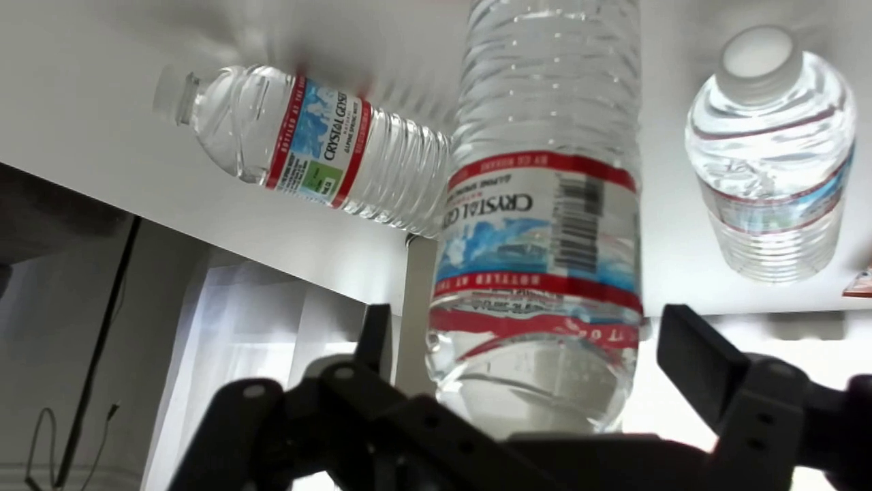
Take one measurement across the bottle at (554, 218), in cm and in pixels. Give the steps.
Physical size: about 5.8 cm
Edge pixels: (443, 218), (639, 218)
Size in pixels = 639 - 443 = 196 px
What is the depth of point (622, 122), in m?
0.154
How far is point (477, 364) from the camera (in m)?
0.123
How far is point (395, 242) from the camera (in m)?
0.543
